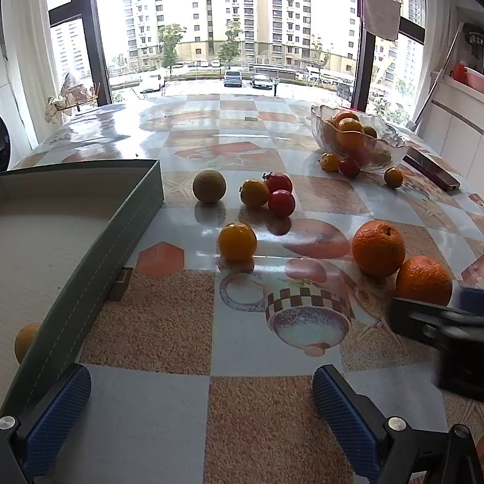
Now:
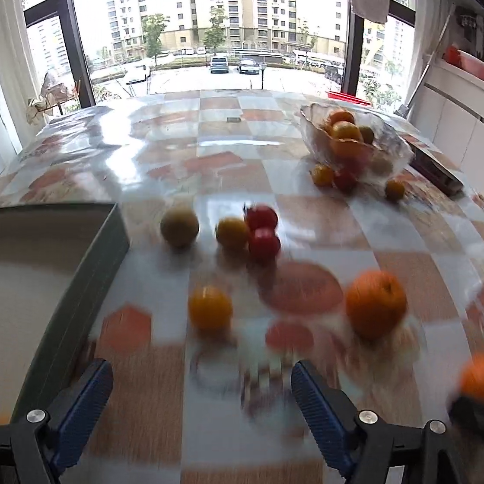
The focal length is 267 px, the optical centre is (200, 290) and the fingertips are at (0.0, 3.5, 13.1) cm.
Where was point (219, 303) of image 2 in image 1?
[247, 234]
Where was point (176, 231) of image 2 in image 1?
[207, 188]
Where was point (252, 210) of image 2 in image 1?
[271, 176]
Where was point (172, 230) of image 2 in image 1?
[204, 186]
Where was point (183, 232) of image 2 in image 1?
[214, 188]
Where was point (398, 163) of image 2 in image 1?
[396, 154]
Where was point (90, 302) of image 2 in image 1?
[129, 238]
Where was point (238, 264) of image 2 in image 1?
[260, 219]
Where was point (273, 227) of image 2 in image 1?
[289, 190]
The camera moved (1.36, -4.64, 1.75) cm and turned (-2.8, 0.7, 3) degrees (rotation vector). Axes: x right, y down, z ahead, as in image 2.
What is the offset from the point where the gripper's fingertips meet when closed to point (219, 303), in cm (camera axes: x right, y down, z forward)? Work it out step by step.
Same point in image 1: (247, 234)
Lens distortion: small
Without the rotation = (247, 234) rotated by (2.8, -0.7, -3) degrees = (241, 218)
Parallax in y = 218 - 303 = -85 px
Pixels from centre = 218 - 290 = -72 px
Depth = (focal length * move down - pixels from centre * move ahead) / parallax = (267 * (-4.64) - (-72) * 1.75) / (-85) = (-1238.88 - (-126)) / (-85) = -1112.88 / (-85) = 13.1 cm
Right of the camera = (x - centre x) * depth / focal length = (219 - 200) * 13.1 / 267 = 0.9 cm
Down from the camera = (y - centre y) * depth / focal length = (303 - 290) * 13.1 / 267 = 0.6 cm
From the fingertips = (right, down, depth) - fingertips = (0.9, 0.6, 13.1) - (0.0, 3.5, 13.1) = (0.9, -2.9, 0.0) cm
Would the fingertips close on that exact spot? no
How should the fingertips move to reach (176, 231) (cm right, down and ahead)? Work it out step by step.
Same point in image 1: (207, 188)
Lens distortion: too large to triangulate
Depth by eye ≈ 16.3 cm
Right of the camera = (x - centre x) * depth / focal length = (176 - 200) * 16.3 / 267 = -1.5 cm
Down from the camera = (y - centre y) * depth / focal length = (231 - 290) * 16.3 / 267 = -3.6 cm
From the fingertips = (right, down, depth) - fingertips = (-1.5, -3.6, 16.3) - (0.0, 3.5, 13.1) = (-1.5, -7.1, 3.2) cm
Would the fingertips close on that exact spot? no
